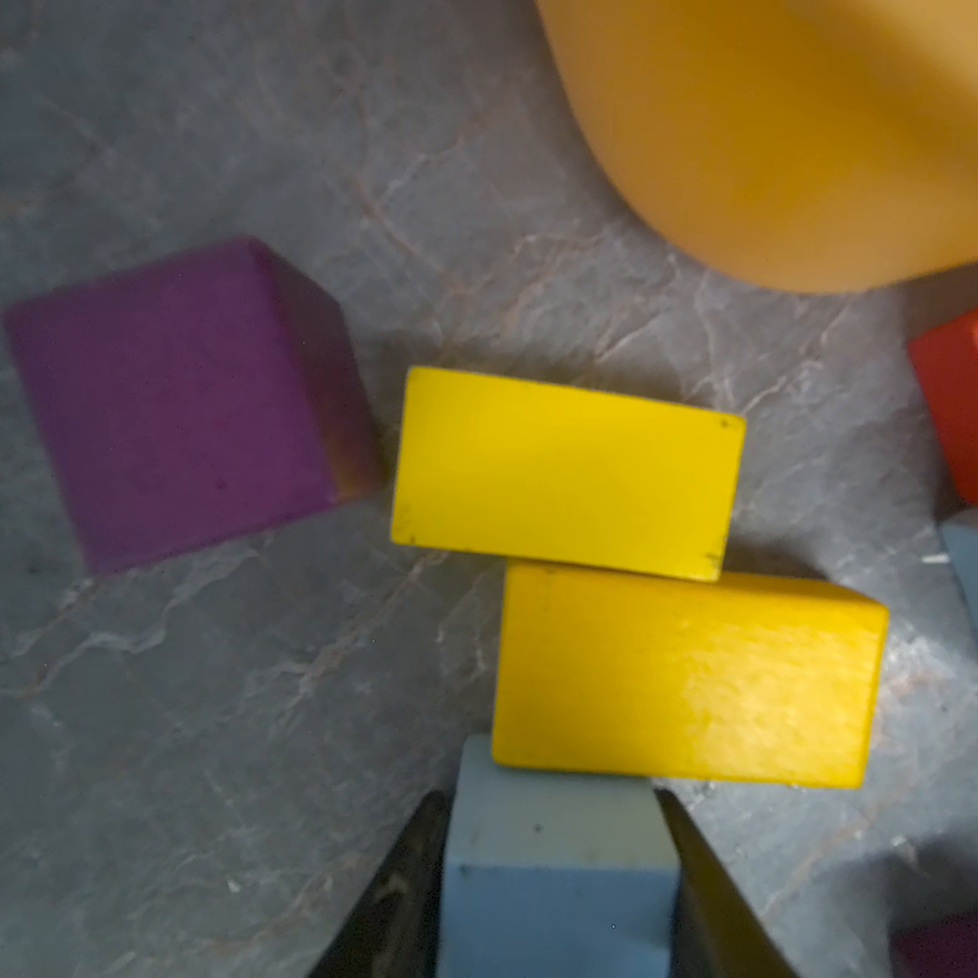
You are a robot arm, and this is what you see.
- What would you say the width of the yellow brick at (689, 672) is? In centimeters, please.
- The estimated width of the yellow brick at (689, 672) is 2.9cm.
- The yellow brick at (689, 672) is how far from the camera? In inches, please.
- The yellow brick at (689, 672) appears at a camera distance of 3.3in.
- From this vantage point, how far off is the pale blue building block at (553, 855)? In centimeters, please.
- The pale blue building block at (553, 855) appears at a camera distance of 7.0cm.
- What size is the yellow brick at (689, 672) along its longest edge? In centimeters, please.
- The true length of the yellow brick at (689, 672), not its pixel size, is 5.9cm.
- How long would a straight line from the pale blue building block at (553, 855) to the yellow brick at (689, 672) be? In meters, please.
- Measured point to point, the pale blue building block at (553, 855) and the yellow brick at (689, 672) are 0.030m apart.
